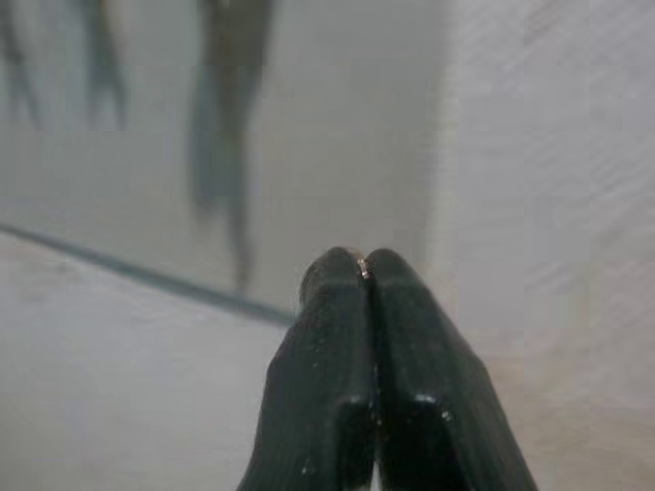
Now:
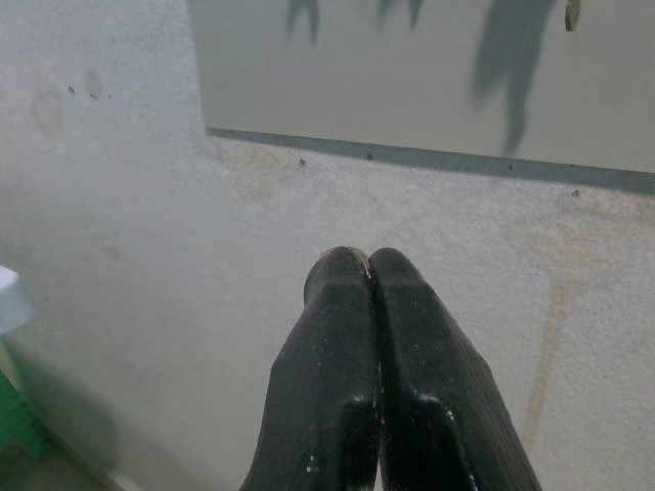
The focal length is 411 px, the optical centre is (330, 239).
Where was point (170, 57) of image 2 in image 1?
out of view
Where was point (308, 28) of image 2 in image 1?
[31, 113]
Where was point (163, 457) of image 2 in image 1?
out of view
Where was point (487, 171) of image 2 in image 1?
[229, 309]
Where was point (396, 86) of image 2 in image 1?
[123, 194]
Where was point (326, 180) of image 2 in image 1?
[88, 292]
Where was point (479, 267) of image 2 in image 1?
[245, 420]
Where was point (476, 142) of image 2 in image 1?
[209, 273]
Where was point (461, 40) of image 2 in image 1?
[169, 148]
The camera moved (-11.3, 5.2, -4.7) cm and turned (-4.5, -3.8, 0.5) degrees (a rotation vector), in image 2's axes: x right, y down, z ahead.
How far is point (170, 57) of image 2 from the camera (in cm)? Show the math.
In image 1: out of view, so can't triangulate
Estimated depth ≈ 31.0 cm
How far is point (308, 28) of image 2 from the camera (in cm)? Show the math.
In image 1: (31, 113)
Lens distortion: small
Without the rotation = (31, 113) rotated by (4.5, 3.8, -0.5) degrees = (62, 86)
Shift in x = 62 - 308 = -246 px
Pixels from centre = 62 - 330 = -268 px
Depth = (focal length · move right - pixels from centre · move ahead) / shift = (411 · (-11.3) - (-268) · (-4.7)) / (-246) = (-4644.3 - 1259.6) / (-246) = -5903.9 / (-246) = 24.0 cm
